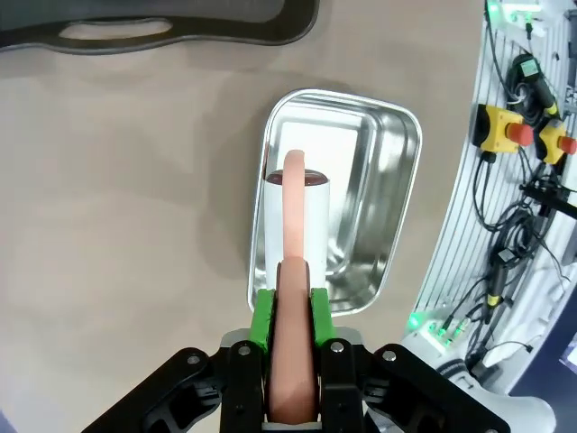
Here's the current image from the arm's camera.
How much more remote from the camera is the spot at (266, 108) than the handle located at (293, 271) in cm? 10 centimeters
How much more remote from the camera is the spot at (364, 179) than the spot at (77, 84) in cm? 10 centimeters
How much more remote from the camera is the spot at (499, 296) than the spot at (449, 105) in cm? 38 centimeters
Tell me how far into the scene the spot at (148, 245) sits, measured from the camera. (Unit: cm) 26 centimeters
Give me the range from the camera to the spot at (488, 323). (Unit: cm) 74 centimeters
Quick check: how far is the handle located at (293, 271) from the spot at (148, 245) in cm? 16 centimeters
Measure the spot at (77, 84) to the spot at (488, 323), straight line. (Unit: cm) 97 centimeters
